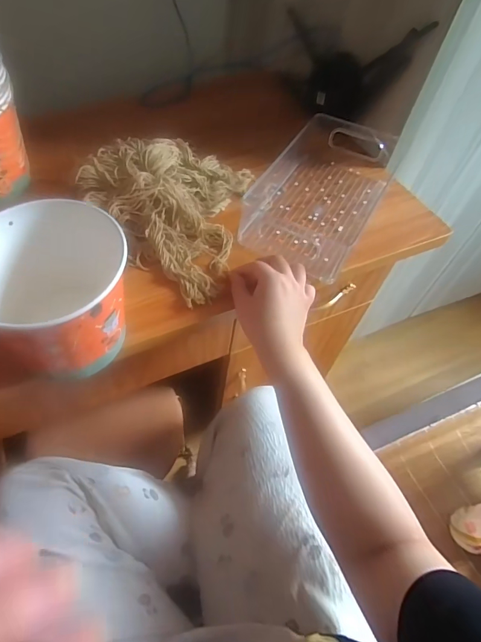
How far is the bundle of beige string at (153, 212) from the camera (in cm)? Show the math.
Opposite edges: (76, 174), (232, 245)
True span ≈ 24.5 cm
Apparent span = √((232 − 76)² + (245 − 174)²) = 171 px
Focal length ≈ 400 px
Distance from the camera = focal length × true span ÷ apparent span = 400 × 24.5 ÷ 171 = 57.3 cm
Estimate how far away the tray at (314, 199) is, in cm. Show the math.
Opposite edges: (341, 119), (265, 256)
True span ≈ 23.7 cm
Apparent span = √((341 − 265)² + (256 − 119)²) = 157 px
Distance from the camera = focal length × true span ÷ apparent span = 400 × 23.7 ÷ 157 = 60.4 cm
